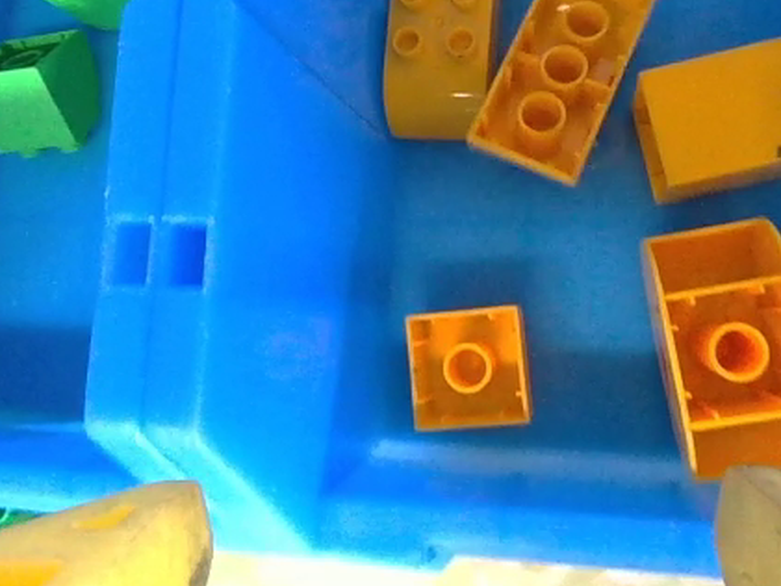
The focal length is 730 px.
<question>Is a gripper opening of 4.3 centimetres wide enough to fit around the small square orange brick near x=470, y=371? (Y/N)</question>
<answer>Y</answer>
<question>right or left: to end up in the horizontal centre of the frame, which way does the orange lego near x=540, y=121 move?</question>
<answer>left</answer>
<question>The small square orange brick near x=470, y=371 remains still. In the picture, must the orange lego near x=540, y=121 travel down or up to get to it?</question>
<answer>down</answer>
